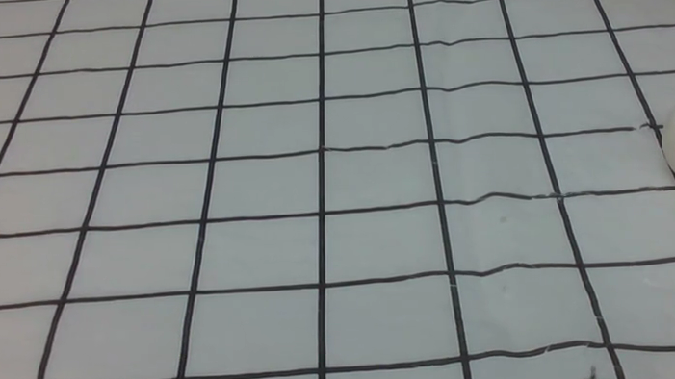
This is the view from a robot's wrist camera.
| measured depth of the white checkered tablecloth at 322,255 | 0.314m. |
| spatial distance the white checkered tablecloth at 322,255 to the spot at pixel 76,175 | 0.110m. |
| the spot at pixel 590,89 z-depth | 0.378m. |
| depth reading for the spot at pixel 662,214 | 0.319m. |
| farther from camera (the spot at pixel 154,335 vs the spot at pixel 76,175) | The spot at pixel 76,175. |
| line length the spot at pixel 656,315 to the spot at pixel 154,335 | 0.166m. |
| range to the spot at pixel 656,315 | 0.284m. |
